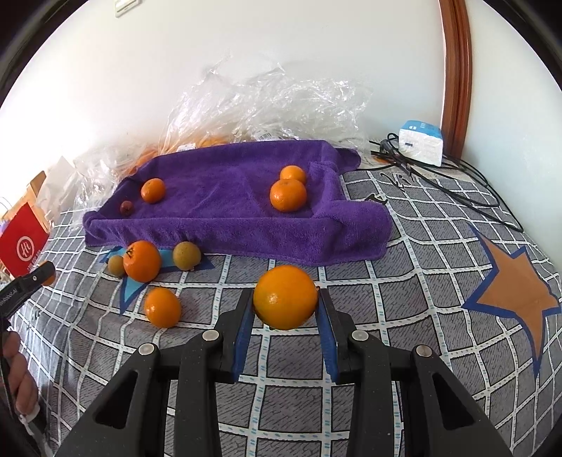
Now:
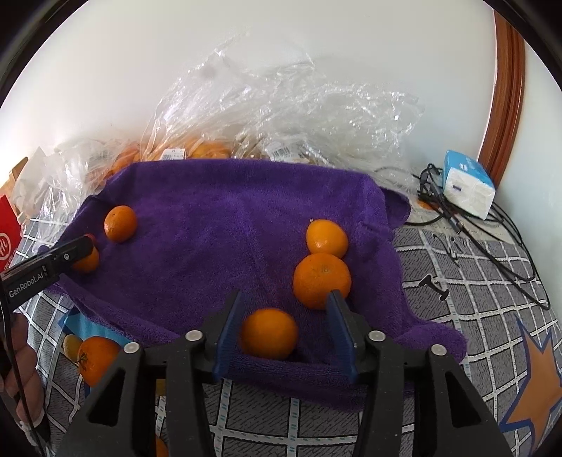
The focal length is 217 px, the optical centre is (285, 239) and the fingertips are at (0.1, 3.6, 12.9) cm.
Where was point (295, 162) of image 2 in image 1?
[274, 140]
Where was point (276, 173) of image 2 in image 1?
[262, 149]
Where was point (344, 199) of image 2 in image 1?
[309, 158]
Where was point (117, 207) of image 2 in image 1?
[151, 179]
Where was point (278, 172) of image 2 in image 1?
[262, 148]
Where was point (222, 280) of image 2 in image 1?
[227, 207]
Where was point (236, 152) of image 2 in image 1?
[233, 141]
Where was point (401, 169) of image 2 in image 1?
[359, 138]
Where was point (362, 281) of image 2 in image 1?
[315, 194]
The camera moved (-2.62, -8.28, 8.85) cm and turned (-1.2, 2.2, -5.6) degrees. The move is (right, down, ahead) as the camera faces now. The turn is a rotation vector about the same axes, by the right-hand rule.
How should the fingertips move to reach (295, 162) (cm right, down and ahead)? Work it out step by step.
Match in image 1: (274, 140)
Lens distortion: too large to triangulate
Depth ≈ 23.3 cm
Right of the camera ≈ 1.1 cm
Down from the camera ≈ -8.6 cm
Offset = (right, down, depth) − fingertips = (1.1, -8.6, 23.3) − (0.1, 3.6, 12.9) = (1.0, -12.2, 10.4) cm
Between the fingers? no
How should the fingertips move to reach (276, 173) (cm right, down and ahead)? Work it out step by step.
Match in image 1: (262, 149)
Lens distortion: too large to triangulate
Depth ≈ 23.5 cm
Right of the camera ≈ -0.9 cm
Down from the camera ≈ -7.4 cm
Offset = (right, down, depth) − fingertips = (-0.9, -7.4, 23.5) − (0.1, 3.6, 12.9) = (-1.0, -11.0, 10.6) cm
Between the fingers? no
